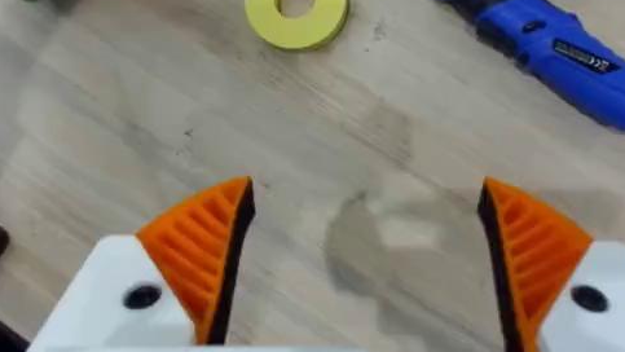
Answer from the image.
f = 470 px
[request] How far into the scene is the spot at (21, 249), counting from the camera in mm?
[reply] 466 millimeters
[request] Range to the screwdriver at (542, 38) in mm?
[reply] 344 millimeters
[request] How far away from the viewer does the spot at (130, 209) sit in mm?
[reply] 448 millimeters
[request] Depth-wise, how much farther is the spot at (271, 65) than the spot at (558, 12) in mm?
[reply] 77 millimeters
